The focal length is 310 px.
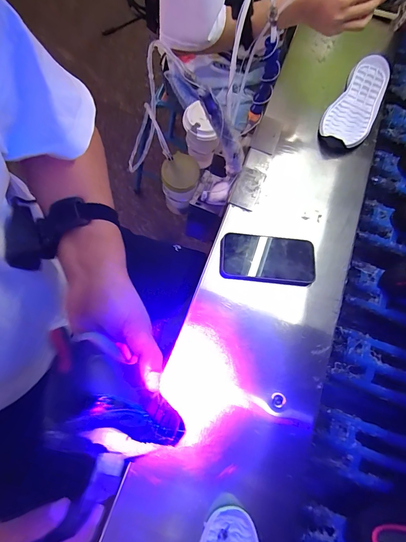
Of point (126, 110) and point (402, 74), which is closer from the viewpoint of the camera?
point (402, 74)

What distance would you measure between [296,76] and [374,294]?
0.885 meters

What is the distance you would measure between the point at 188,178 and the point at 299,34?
0.505 meters

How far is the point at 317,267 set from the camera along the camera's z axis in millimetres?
565

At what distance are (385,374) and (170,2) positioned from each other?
765mm

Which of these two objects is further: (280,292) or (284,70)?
(284,70)

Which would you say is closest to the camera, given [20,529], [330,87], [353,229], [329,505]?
[20,529]

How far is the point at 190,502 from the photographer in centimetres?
83.3

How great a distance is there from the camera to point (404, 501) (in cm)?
50.1

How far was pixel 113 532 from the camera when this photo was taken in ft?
2.513

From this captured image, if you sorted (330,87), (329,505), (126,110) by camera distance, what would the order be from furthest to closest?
(126,110) → (330,87) → (329,505)

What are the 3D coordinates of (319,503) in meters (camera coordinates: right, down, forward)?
(0.181, 0.360, 0.486)

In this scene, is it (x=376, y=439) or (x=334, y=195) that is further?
(x=334, y=195)

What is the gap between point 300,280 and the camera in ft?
1.759

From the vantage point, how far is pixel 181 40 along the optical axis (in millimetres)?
566

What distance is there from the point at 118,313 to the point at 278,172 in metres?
0.463

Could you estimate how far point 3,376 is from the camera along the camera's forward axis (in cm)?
39.9

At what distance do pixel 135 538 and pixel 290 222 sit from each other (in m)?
0.828

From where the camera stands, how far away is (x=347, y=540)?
46.9 centimetres

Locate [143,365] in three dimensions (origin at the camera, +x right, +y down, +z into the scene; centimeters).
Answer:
(-4.9, 7.9, 26.1)

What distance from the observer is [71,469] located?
0.416 meters

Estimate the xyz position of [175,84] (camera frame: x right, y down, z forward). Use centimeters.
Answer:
(-6.9, -47.9, 80.3)

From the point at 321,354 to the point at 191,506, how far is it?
0.618 m
